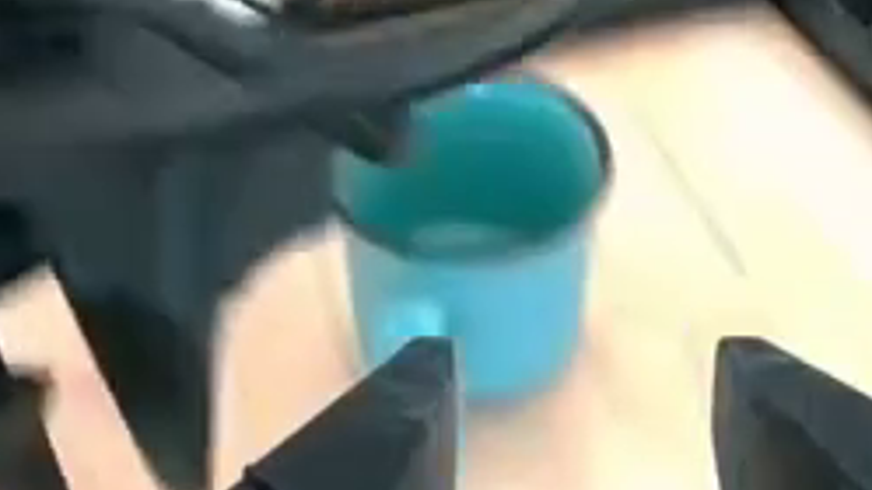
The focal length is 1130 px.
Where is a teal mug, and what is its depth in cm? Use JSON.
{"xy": [471, 215], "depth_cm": 48.6}
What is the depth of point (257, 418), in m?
0.459
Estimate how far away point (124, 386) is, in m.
0.282
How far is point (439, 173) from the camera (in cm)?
47.7
